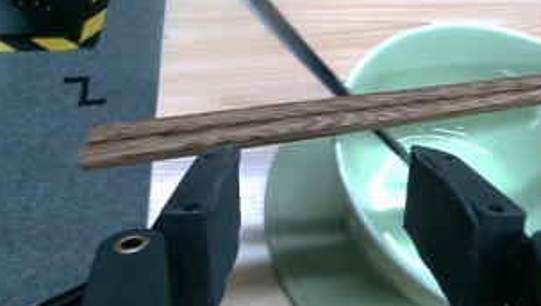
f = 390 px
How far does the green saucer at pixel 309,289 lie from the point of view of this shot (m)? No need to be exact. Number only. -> 0.22
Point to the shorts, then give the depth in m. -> Not in view.
